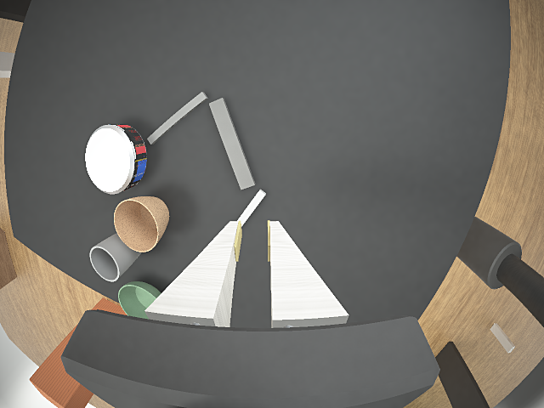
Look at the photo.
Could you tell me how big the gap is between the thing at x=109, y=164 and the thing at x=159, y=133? 0.007 meters
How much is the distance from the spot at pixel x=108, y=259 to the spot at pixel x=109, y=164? 0.131 meters
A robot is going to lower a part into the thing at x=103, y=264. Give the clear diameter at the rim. 0.046 meters
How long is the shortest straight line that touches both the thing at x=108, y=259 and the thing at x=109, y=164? 0.055 meters
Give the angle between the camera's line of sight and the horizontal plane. 72 deg
